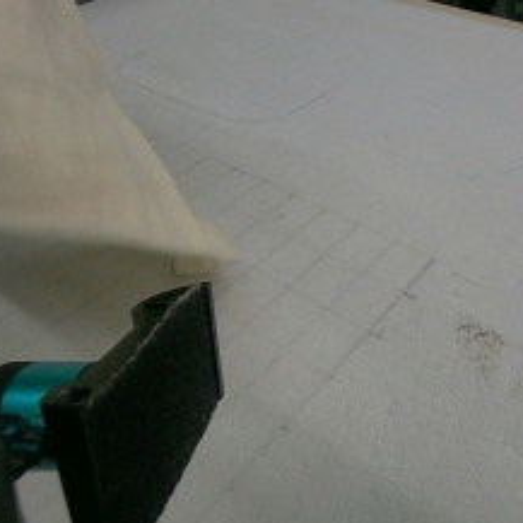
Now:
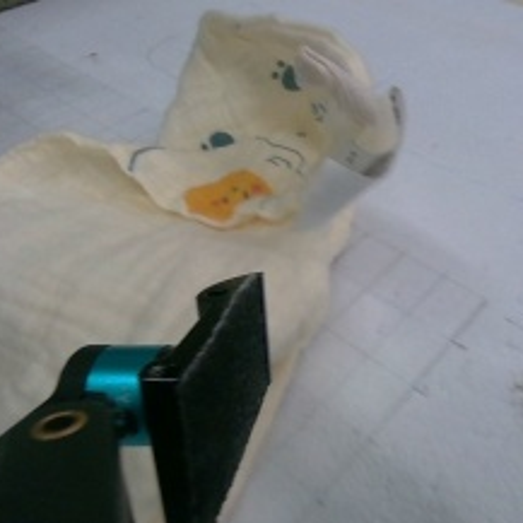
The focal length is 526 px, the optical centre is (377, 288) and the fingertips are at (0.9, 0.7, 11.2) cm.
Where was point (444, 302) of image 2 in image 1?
[396, 262]
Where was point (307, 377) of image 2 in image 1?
[271, 327]
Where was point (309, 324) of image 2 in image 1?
[273, 285]
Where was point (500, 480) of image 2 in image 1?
[447, 402]
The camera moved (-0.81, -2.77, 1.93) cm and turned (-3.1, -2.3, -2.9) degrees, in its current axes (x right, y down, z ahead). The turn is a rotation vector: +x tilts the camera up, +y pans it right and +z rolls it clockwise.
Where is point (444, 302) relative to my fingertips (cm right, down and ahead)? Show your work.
Same point in image 1: (396, 262)
Lens distortion: small
Without the rotation = (396, 262) rotated by (3.1, 2.3, 2.9) degrees = (419, 235)
Shift in y = 235 - 302 = -67 px
Pixels from centre = 235 - 288 = -53 px
Depth = (focal length · move down - pixels from centre · move ahead) / shift = (526 · (-2.77) - (-53) · 1.93) / (-67) = (-1457.02 - (-102.29)) / (-67) = -1354.73 / (-67) = 20.2 cm
Right of the camera = (x - centre x) · depth / focal length = (444 - 377) · 20.2 / 526 = 2.6 cm
Down from the camera = (y - centre y) · depth / focal length = (302 - 288) · 20.2 / 526 = 0.5 cm
From the fingertips = (right, down, depth) - fingertips = (2.6, 0.5, 20.2) - (0.9, 0.7, 11.2) = (1.7, -0.2, 9.0) cm
Between the fingers? no
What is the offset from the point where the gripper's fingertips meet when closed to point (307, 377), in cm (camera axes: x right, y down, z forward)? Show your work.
Same point in image 1: (271, 327)
Lens distortion: small
Without the rotation = (271, 327) rotated by (3.1, 2.3, 2.9) degrees = (292, 293)
Shift in y = 293 - 377 = -84 px
Pixels from centre = 293 - 288 = 5 px
Depth = (focal length · move down - pixels from centre · move ahead) / shift = (526 · (-2.77) - 5 · 1.93) / (-84) = (-1457.02 - 9.65) / (-84) = -1466.67 / (-84) = 17.5 cm
Right of the camera = (x - centre x) · depth / focal length = (307 - 377) · 17.5 / 526 = -2.3 cm
Down from the camera = (y - centre y) · depth / focal length = (377 - 288) · 17.5 / 526 = 3.0 cm
From the fingertips = (right, down, depth) - fingertips = (-2.3, 3.0, 17.5) - (0.9, 0.7, 11.2) = (-3.2, 2.3, 6.3) cm
Between the fingers? no
